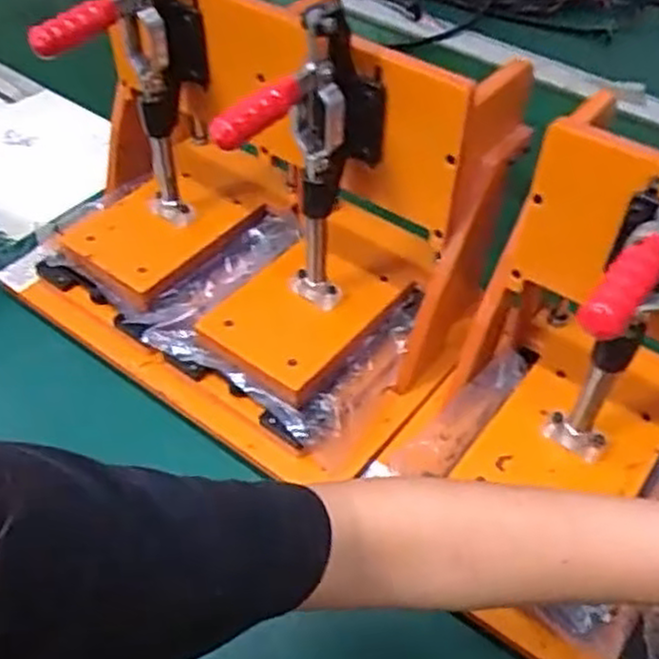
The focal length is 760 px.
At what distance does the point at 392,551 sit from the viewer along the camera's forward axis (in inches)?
14.02

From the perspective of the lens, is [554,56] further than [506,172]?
Yes

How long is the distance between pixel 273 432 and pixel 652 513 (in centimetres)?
27.8

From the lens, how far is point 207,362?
0.580 m

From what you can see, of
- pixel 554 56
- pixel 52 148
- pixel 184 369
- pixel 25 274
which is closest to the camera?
pixel 184 369

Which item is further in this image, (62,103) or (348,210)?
(62,103)

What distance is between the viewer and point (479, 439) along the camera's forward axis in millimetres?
521

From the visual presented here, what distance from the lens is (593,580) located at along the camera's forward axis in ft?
1.147

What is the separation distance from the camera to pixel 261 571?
1.076 ft

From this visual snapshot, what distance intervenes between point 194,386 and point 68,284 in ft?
0.533

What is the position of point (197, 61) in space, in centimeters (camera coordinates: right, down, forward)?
(-10.1, -20.3, 59.3)

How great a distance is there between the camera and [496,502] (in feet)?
1.188

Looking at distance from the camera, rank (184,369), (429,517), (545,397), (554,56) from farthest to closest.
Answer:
(554,56) > (184,369) > (545,397) > (429,517)

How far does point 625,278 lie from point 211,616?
0.235 m

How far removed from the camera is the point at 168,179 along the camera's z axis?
65.4 centimetres

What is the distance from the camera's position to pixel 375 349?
60.5cm

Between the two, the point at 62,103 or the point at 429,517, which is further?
the point at 62,103

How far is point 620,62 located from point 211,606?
3.185 ft

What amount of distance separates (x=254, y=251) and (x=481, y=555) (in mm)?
387

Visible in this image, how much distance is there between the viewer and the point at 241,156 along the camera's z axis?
2.378 feet

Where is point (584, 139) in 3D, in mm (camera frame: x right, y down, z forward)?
(139, -103, 429)

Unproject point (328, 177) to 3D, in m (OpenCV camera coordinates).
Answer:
(-0.001, -0.103, 0.526)

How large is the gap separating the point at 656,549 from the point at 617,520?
20 mm
